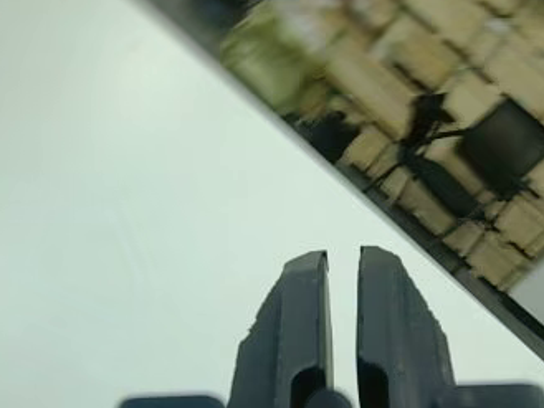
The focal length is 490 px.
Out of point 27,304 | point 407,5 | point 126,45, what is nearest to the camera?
point 27,304

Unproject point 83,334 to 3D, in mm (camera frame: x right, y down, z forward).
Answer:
(-101, 71, 273)

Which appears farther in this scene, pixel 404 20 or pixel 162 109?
pixel 404 20

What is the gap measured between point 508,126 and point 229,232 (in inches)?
88.47

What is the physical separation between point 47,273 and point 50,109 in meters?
0.179

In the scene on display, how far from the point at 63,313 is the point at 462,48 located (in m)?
2.786

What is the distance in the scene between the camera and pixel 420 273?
0.569 meters

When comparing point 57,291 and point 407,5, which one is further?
point 407,5

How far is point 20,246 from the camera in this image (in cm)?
30.0

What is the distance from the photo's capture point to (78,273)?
305 millimetres

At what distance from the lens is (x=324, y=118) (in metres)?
2.554

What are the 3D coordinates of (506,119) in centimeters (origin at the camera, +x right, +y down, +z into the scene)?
(112.2, -41.0, 230.9)

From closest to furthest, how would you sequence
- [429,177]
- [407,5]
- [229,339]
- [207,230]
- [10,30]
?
[229,339] < [207,230] < [10,30] < [429,177] < [407,5]

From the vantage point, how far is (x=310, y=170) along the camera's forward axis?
2.037 ft

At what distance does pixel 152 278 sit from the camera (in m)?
0.334

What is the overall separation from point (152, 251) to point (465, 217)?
2044 millimetres

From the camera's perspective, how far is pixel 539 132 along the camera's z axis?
226.2 centimetres

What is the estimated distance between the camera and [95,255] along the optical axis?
0.324 meters

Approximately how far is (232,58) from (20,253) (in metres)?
2.392

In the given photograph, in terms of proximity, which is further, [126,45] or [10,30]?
[126,45]

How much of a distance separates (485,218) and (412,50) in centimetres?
103.5

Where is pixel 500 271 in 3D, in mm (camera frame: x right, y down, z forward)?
(1244, 358, 2529)

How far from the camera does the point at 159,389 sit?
0.881 feet
